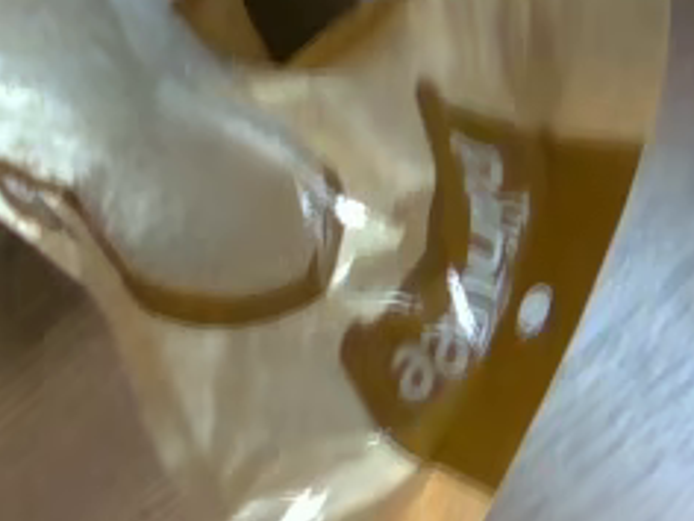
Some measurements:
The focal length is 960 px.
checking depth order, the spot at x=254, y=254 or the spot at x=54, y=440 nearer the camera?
The spot at x=254, y=254, I think.
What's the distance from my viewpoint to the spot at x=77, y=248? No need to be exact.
Estimated at 0.20 meters.
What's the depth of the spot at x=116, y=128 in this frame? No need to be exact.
Estimated at 0.18 meters.
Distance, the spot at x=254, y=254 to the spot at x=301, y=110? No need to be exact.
roughly 0.03 meters
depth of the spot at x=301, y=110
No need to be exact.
Depth: 0.15 meters.
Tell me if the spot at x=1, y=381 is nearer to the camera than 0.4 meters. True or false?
True.
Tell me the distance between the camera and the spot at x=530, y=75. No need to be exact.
Its depth is about 0.19 meters.
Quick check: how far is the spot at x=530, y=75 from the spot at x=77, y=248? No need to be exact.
That's roughly 0.10 meters.
